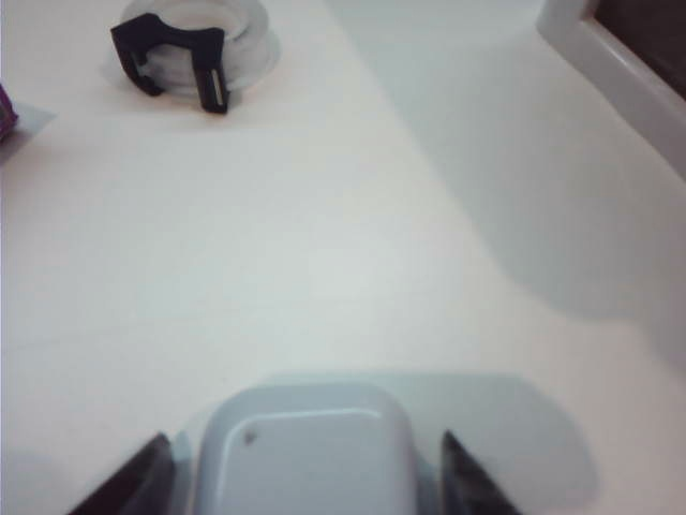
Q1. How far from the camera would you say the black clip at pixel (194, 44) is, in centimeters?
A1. 15.3 cm

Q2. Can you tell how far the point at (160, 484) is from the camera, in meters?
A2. 0.091 m

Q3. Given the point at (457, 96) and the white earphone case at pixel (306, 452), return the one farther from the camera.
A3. the point at (457, 96)

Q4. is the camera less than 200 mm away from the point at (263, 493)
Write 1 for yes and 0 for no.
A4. 1

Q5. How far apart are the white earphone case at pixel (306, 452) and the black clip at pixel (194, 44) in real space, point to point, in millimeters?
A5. 127 mm

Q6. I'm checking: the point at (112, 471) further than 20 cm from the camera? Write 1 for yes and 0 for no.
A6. 0

